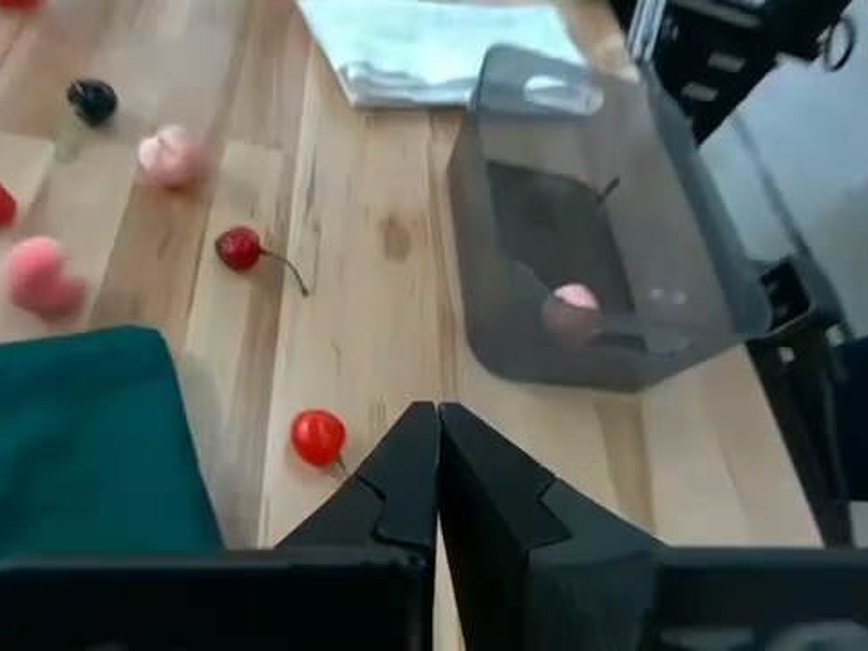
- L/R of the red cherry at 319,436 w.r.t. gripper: left
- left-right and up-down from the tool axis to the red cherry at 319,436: left 4.3 cm / down 7.7 cm
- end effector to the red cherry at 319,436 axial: 13.1 cm
